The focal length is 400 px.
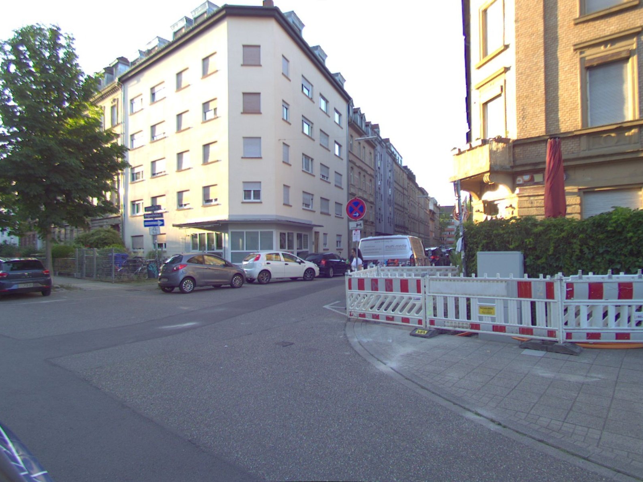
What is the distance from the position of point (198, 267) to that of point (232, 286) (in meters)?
1.82

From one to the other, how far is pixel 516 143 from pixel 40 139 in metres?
16.9

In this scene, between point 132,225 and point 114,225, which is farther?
point 114,225

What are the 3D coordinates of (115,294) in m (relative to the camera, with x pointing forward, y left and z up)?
(15.62, 7.98, -2.02)

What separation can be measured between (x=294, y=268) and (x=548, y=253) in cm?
1341

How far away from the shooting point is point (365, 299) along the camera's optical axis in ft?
28.5

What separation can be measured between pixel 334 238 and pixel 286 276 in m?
17.4

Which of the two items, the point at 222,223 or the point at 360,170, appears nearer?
the point at 222,223

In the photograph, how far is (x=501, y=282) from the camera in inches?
254

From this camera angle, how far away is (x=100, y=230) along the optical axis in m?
32.7

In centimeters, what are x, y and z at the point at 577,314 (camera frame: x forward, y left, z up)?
(588, -377, -106)

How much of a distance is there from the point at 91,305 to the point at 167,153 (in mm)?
20523

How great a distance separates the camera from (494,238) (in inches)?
304

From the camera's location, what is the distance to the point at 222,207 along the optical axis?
25.6m

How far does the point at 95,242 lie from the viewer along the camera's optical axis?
31099mm

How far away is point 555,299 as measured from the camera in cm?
593

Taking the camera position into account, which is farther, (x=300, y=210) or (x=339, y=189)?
(x=339, y=189)

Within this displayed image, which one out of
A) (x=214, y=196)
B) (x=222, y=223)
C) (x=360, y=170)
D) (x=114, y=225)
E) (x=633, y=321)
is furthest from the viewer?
(x=360, y=170)

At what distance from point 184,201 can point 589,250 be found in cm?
2656

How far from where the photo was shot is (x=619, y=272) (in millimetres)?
6450

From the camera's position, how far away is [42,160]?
17.2 metres

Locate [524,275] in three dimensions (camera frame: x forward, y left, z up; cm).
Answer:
(707, -360, -59)

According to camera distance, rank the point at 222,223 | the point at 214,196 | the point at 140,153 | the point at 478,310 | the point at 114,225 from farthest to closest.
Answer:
the point at 114,225
the point at 140,153
the point at 214,196
the point at 222,223
the point at 478,310
